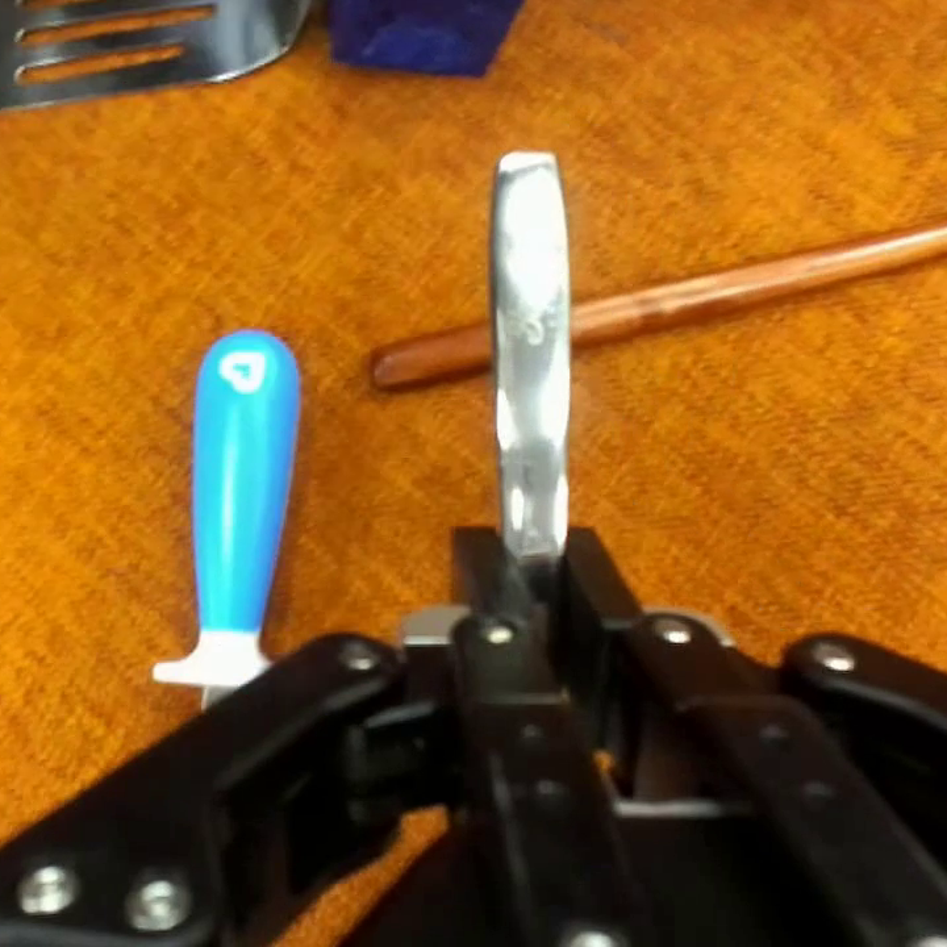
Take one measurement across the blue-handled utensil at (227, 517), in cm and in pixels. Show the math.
True size ≈ 2.1 cm
Opposite edges: (191, 512), (285, 526)
Size in the image = √((285 - 191)² + (526 - 512)²) = 95 px
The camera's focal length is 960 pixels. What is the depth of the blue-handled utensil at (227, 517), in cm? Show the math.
Distance from the camera = focal length × true size / size in the image = 960 × 2.1 / 95 = 21.2 cm
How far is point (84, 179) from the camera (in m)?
0.251
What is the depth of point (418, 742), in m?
0.122
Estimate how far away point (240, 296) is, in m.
0.240
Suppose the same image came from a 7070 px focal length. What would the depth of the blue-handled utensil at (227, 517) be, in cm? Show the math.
Distance from the camera = focal length × true size / size in the image = 7070 × 2.1 / 95 = 156.3 cm
